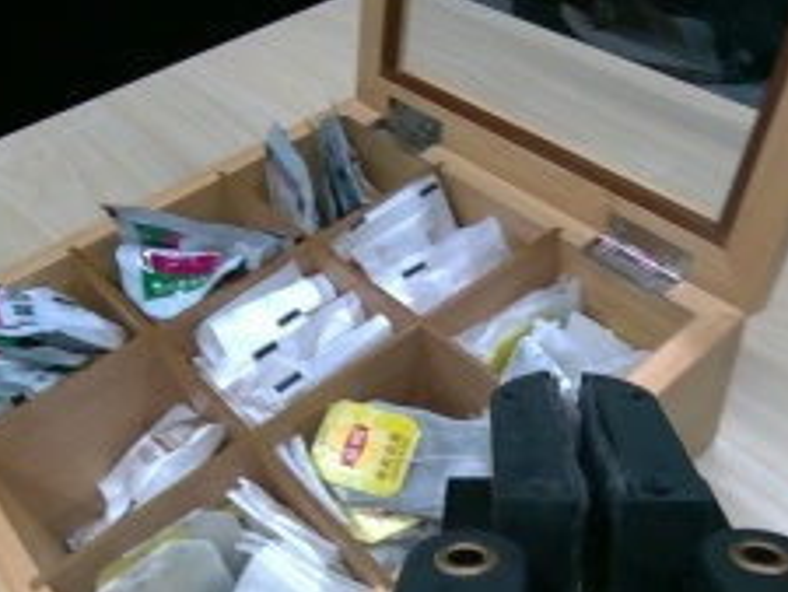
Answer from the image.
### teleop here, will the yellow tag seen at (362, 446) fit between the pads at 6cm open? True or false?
true

